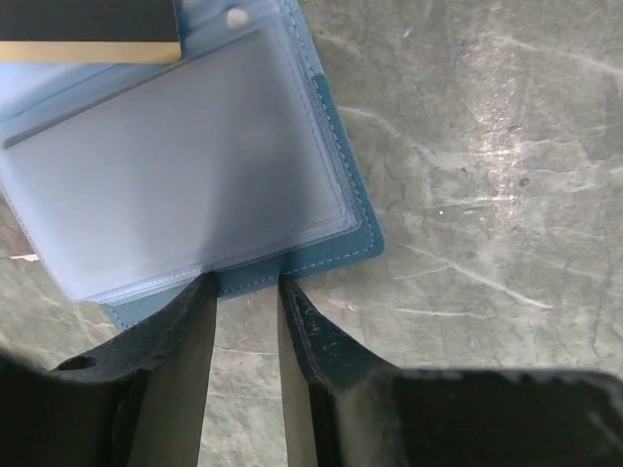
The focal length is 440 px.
1. Tell me if the spot at pixel (483, 342) is nearer to the camera than 6.8 centimeters. True or false?
false
2. How far away from the viewer does the spot at pixel (236, 397) sit?
roughly 17.8 centimeters
3. Determine whether the spot at pixel (267, 238) is positioned farther from the camera than the spot at pixel (336, 363). True or false?
true
4. How far does the spot at pixel (268, 12) lie from the point of view of this shot?
roughly 11.0 centimeters
5. Need to know the nearer one: the spot at pixel (169, 341) or the spot at pixel (236, 201).
the spot at pixel (169, 341)
